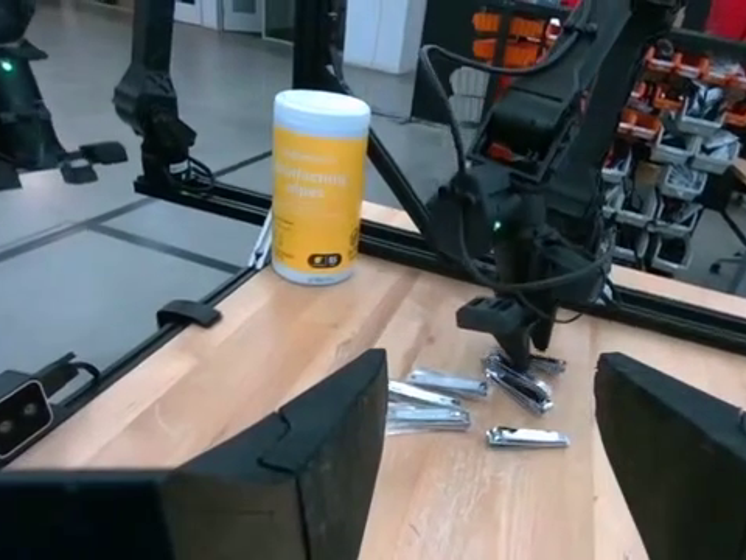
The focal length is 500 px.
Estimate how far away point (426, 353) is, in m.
0.543
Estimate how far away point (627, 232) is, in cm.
223.0
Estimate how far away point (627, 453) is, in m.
0.089
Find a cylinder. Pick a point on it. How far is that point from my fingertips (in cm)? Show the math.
Where the fingertips would meet: at (488, 367), depth: about 10.9 cm
Cylinder: at (320, 117), depth: about 52.7 cm
Forward = object depth - fingertip depth = 52.7 - 10.9 = 41.8 cm
Right of the fingertips: about -13.5 cm
Down from the fingertips: about -19.2 cm
Distance = sqrt(forward^2 + right^2 + down^2) = sqrt(41.8^2 + (-13.5)^2 + (-19.2)^2) = 47.9 cm
